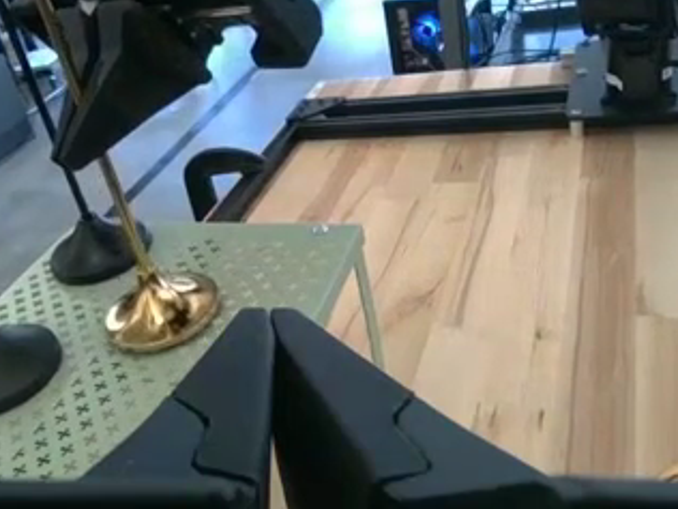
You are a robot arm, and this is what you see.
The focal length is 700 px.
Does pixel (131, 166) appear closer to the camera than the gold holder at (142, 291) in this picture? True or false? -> false
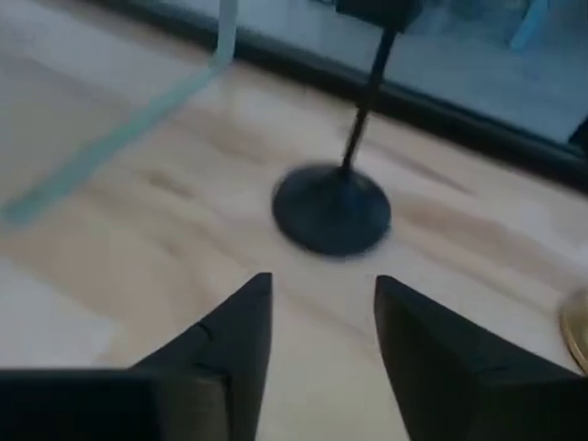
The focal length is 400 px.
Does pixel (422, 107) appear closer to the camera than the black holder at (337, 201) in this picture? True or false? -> false
